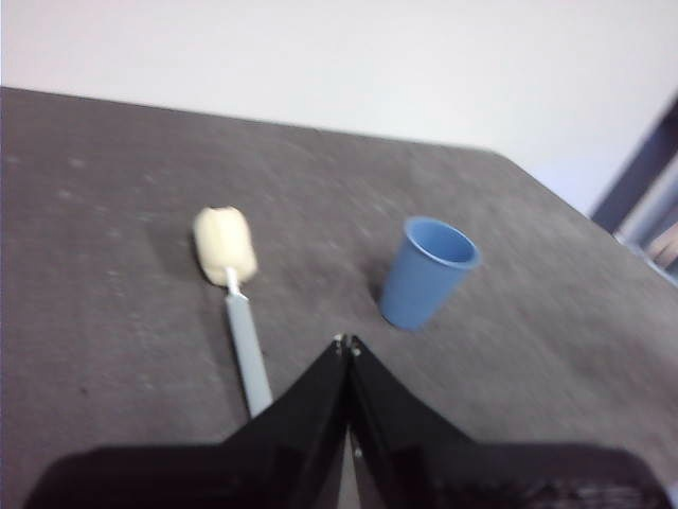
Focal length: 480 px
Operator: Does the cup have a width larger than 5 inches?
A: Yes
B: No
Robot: B: No
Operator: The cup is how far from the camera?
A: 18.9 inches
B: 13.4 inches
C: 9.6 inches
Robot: A: 18.9 inches
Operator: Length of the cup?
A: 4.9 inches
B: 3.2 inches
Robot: A: 4.9 inches
